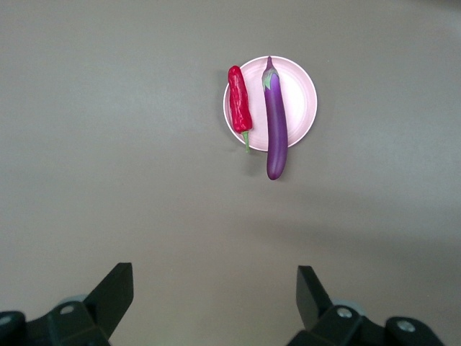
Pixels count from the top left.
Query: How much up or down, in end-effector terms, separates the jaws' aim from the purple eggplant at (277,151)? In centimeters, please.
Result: 7.7 cm up
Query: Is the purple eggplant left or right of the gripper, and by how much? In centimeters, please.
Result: 10.0 cm to the right
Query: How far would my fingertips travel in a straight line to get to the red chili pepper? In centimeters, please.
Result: 44.8 cm
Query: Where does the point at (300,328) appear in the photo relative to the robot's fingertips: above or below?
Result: below
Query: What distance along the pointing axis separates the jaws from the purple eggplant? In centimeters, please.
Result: 40.6 cm
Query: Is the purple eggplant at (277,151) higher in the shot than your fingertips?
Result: yes
